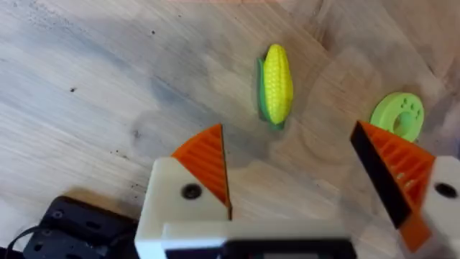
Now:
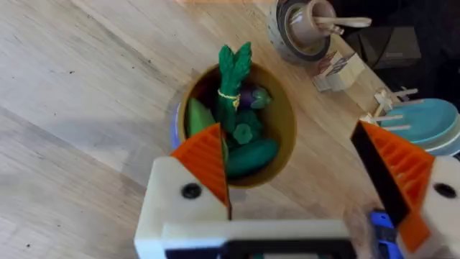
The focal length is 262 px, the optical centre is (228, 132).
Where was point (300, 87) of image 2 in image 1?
out of view
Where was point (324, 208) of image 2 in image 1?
[430, 59]
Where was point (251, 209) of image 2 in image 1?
[361, 47]
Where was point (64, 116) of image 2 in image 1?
out of view
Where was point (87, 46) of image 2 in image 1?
out of view
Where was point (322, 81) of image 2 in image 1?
out of view
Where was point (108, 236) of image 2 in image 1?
[229, 48]
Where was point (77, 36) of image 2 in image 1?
out of view
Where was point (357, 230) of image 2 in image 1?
[456, 89]
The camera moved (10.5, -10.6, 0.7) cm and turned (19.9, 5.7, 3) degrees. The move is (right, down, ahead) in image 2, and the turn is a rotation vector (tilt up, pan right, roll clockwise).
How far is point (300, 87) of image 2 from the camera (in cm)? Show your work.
Match in image 1: out of view, so can't triangulate
Depth by eye: about 46.4 cm
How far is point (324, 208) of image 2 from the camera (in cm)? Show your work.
Match in image 1: (430, 59)
Lens distortion: small
Corrected for the turn = (430, 59) rotated by (-19.9, -5.7, -3) degrees = (383, 145)
Shift in y = 145 - 208 = -63 px
Pixels from centre = 145 - 132 = 13 px
Depth = (focal length * move down - pixels from centre * move ahead) / shift = (262 * (-10.6) - 13 * 0.7) / (-63) = (-2777.2 - 9.1) / (-63) = -2786.3 / (-63) = 44.2 cm
